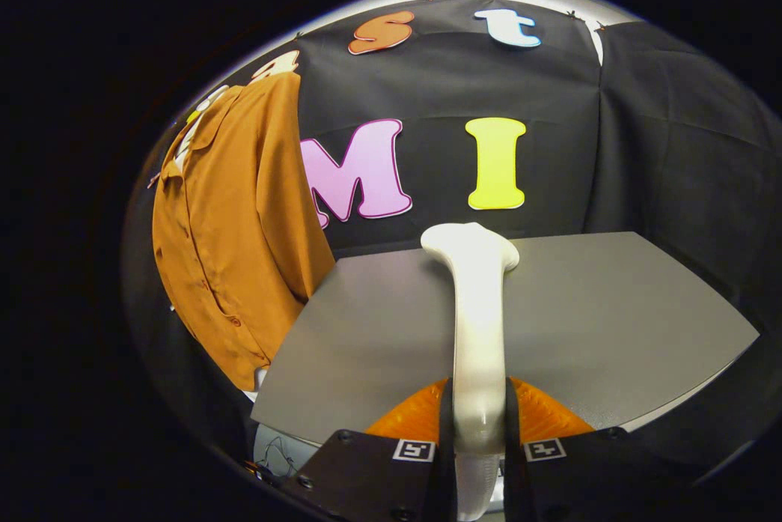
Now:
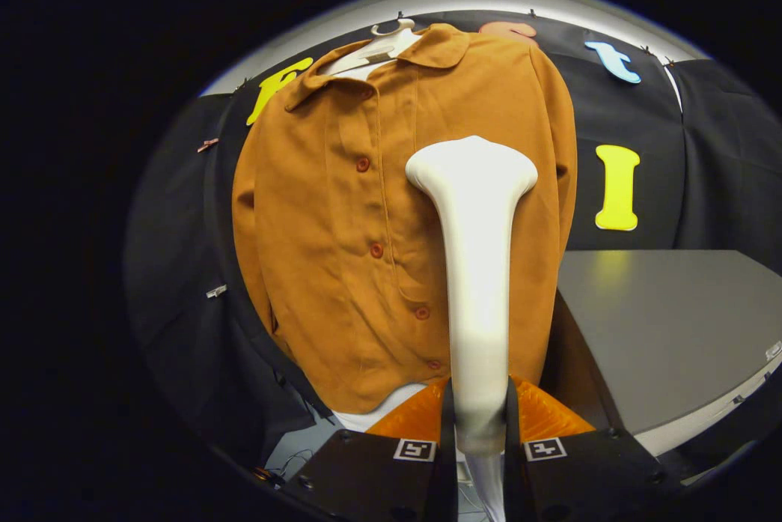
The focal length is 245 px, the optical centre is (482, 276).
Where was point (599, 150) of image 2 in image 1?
[470, 125]
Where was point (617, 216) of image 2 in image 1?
[496, 194]
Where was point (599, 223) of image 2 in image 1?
[473, 204]
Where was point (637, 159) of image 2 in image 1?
[522, 128]
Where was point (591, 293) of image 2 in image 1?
[312, 307]
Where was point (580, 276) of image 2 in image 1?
[326, 287]
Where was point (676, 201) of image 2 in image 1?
[582, 171]
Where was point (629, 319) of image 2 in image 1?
[308, 337]
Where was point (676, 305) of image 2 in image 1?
[374, 327]
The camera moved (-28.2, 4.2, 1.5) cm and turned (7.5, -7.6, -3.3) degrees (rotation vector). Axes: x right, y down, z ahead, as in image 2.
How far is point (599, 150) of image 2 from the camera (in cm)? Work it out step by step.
Same point in image 1: (470, 125)
Lens distortion: too large to triangulate
Estimated depth: about 57.5 cm
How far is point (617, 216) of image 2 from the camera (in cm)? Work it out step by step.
Same point in image 1: (496, 194)
Lens distortion: too large to triangulate
Estimated depth: about 67.0 cm
